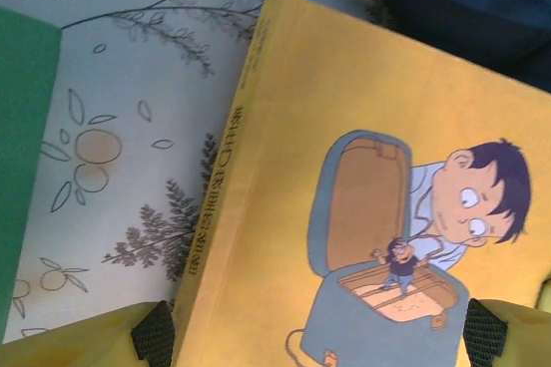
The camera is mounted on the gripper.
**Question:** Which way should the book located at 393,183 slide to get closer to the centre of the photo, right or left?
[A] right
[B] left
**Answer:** [B]

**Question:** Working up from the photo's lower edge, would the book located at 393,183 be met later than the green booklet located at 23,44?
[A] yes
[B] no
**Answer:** [B]

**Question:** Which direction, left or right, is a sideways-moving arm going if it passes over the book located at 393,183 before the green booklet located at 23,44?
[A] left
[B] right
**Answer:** [A]

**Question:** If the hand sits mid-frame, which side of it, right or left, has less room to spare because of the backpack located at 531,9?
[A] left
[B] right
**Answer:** [B]

